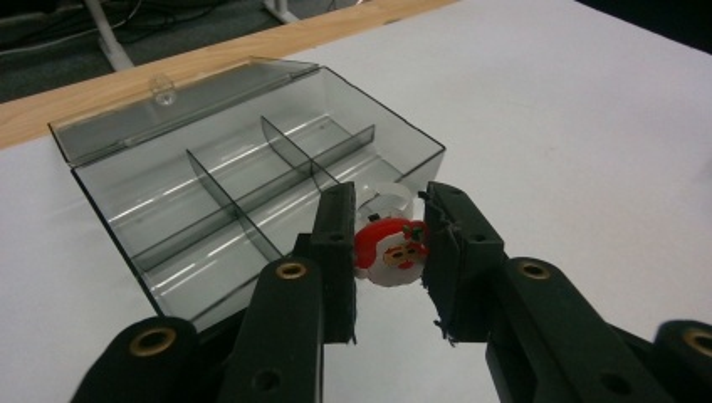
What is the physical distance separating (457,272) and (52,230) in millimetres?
257

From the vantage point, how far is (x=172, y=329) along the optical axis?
0.198ft

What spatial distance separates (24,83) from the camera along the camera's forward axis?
1.247m

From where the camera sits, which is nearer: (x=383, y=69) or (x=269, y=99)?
(x=269, y=99)

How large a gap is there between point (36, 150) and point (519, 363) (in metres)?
0.339

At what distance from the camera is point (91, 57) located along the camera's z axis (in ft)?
4.481

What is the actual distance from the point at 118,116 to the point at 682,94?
0.548 meters

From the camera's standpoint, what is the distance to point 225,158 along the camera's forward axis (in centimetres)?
26.5

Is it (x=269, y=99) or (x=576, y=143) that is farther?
(x=576, y=143)

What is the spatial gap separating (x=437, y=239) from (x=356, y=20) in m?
0.463

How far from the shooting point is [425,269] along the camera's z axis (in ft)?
0.311

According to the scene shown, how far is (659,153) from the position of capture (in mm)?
320

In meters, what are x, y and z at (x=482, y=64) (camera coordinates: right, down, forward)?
(0.137, -0.148, 0.393)

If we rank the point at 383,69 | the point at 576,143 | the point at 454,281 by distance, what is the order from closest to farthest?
1. the point at 454,281
2. the point at 576,143
3. the point at 383,69

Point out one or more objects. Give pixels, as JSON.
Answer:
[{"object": "small Santa-face ring", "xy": [387, 251]}, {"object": "clear divided box", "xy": [254, 188]}]

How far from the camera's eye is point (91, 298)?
199 mm

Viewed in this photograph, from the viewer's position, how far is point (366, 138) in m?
0.275

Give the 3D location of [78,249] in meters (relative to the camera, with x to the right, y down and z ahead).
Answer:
(-0.167, 0.029, 0.217)
